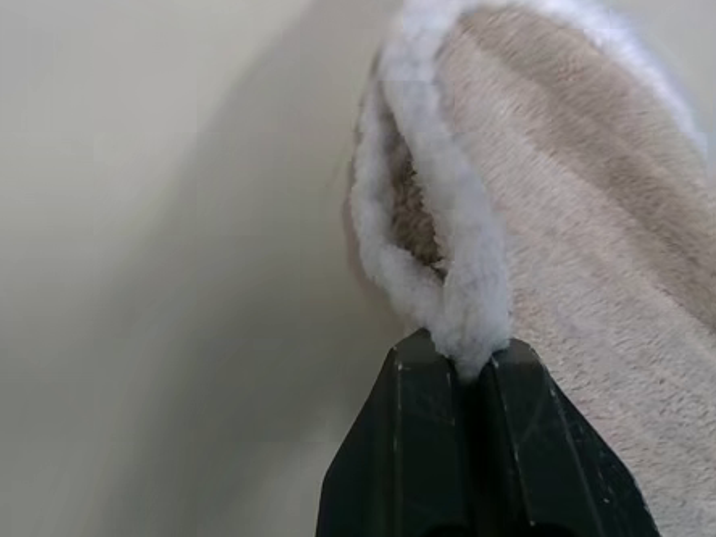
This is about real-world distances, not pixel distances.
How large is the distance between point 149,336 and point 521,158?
75 mm

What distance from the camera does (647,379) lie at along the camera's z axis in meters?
0.119

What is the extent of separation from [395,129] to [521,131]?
2.9 centimetres

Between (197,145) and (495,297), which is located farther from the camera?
(197,145)

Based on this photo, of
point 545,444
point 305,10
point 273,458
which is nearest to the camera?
point 545,444

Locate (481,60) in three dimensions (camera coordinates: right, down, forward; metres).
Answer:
(0.024, -0.040, 0.125)

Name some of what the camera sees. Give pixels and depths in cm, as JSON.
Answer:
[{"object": "towel", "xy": [613, 297], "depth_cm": 12.2}]

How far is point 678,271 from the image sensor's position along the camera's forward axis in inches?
5.11

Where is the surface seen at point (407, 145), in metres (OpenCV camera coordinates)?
(0.008, -0.020, 0.105)

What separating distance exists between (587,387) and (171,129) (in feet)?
0.293

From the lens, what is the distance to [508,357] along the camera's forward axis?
0.078 m

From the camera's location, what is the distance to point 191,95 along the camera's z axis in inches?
4.83

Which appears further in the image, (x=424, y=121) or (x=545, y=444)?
(x=424, y=121)

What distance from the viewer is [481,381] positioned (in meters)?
0.076

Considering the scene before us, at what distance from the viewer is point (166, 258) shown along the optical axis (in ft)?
0.360

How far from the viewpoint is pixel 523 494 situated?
0.060 metres

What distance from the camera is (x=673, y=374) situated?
12.1 cm

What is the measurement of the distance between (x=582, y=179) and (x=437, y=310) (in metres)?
0.060
